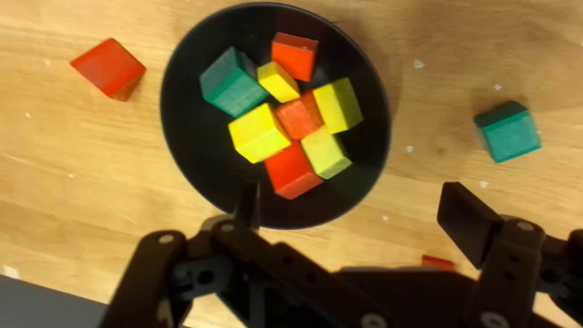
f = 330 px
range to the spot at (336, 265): 37.3 centimeters
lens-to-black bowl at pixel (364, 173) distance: 26.2 centimeters
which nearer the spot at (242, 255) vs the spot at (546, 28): the spot at (242, 255)
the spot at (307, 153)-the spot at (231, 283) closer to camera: the spot at (231, 283)
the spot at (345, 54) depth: 24.6 centimeters
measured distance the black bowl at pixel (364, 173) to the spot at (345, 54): 9.1 centimeters
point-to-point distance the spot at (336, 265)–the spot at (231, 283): 27.6 centimeters
